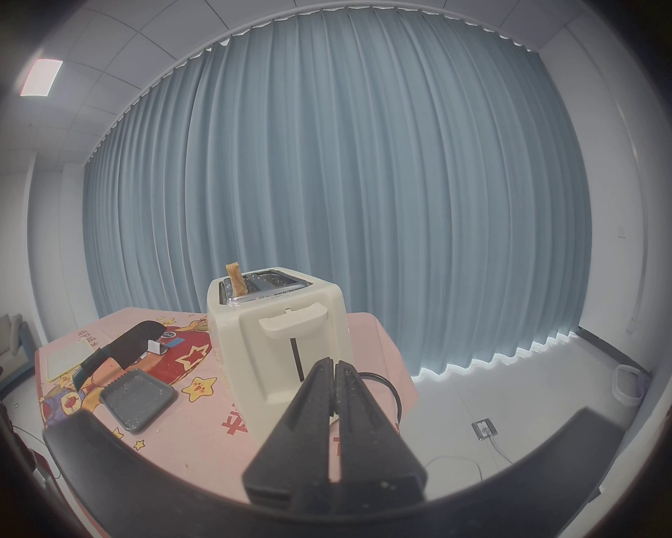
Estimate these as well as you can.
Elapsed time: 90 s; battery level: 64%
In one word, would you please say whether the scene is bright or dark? Bright
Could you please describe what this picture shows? A robot gripper is in front of a cream-coloured toaster on a table with a pink patterned cloth, with a long blue-grey curtain behind it.
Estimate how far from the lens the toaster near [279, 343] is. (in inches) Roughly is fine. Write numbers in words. Five inches
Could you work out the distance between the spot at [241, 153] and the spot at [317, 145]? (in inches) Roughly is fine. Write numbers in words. Eighteen inches
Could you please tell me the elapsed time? The elapsed time is 90 s.
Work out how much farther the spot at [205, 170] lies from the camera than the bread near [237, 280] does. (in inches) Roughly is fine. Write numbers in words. Thirty-one inches
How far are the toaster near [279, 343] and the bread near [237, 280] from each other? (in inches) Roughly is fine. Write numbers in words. Three inches
